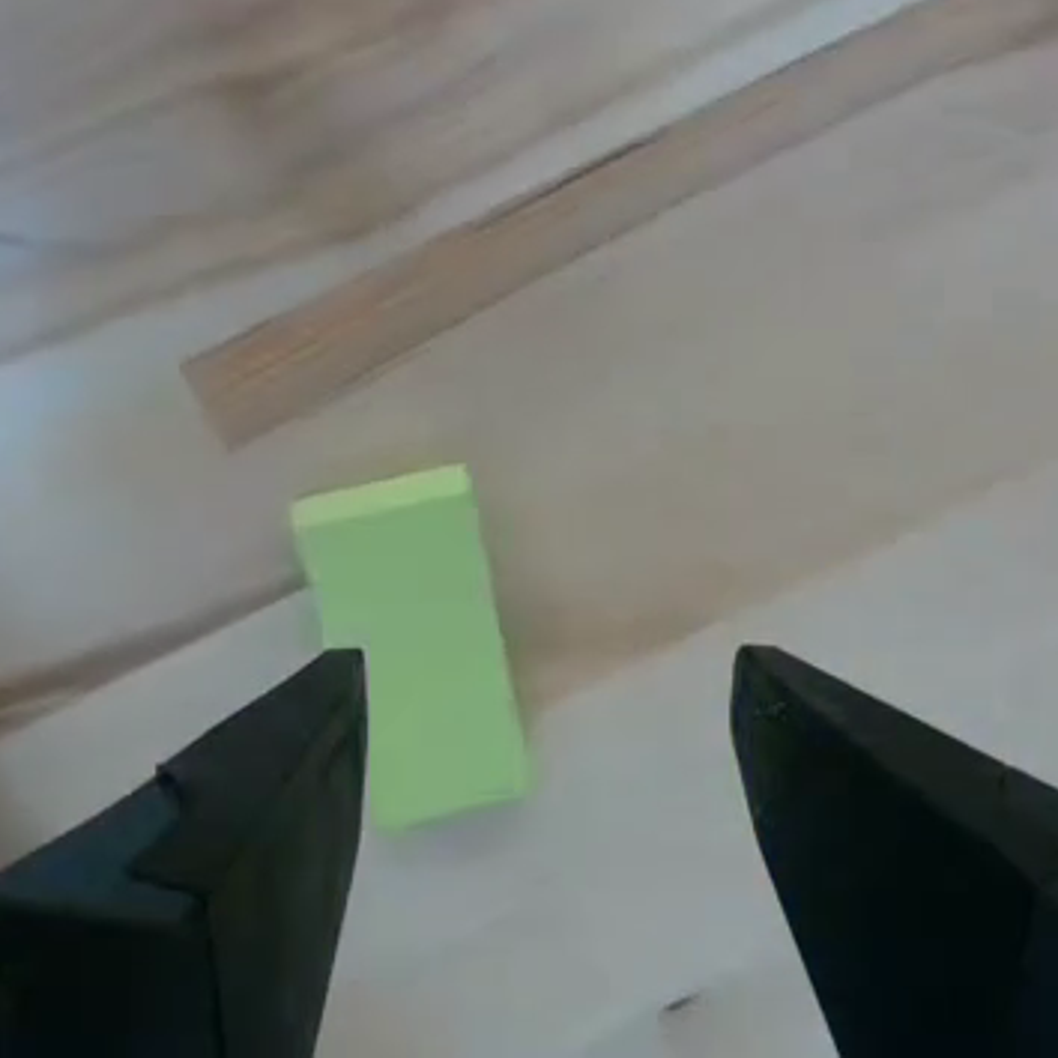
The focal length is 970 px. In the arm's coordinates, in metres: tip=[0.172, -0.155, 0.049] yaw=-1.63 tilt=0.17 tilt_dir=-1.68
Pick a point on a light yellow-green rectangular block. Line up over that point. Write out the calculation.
Light yellow-green rectangular block: at (413, 647)
Spot straight below the gripper: (471, 516)
Offset right in the picture ≈ -0.012 m
Offset up in the picture ≈ -0.024 m
Picture right, in the arm's axes = (cos(yaw), sin(yaw)) = (cos(-1.63), sin(-1.63)) = (-0.059, -0.998)
Picture up, in the arm's axes = (-sin(yaw), cos(yaw)) = (0.998, -0.059)
Move = offset right · picture right + offset up · picture up = -0.012 · (-0.059, -0.998) + (-0.024) · (0.998, -0.059) = (-0.023, 0.013) m
Goal = tip + move = (0.172, -0.155) + (-0.023, 0.013) = (0.149, -0.142) m
Distance to move = √((-0.023)² + 0.013²) = 0.026 m
Lined up already (within 0.02 m)? 0.026 ≥ 0.02, so no
